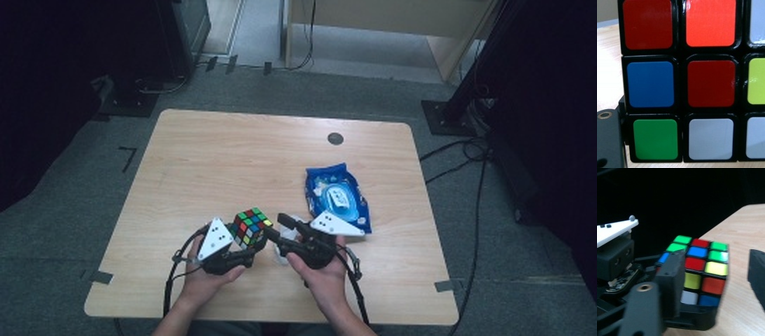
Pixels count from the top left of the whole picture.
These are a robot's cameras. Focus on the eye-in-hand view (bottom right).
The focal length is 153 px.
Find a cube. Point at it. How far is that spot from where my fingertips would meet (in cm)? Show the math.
Where the fingertips would meet: pixel (716, 260), depth ≈ 11.2 cm
Cube: pixel (699, 269), depth ≈ 12.2 cm
Ahead = object depth − fingertip depth = 12.2 − 11.2 = 1.0 cm
Right of the fingertips ≈ -1.3 cm
Down from the fingertips ≈ 0.8 cm
Distance = √(ahead² + right² + down²) = √(1.0² + (-1.3)² + 0.8²) = 1.8 cm
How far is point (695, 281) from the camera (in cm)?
12.3
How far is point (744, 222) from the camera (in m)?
0.499
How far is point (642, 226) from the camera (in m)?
0.976
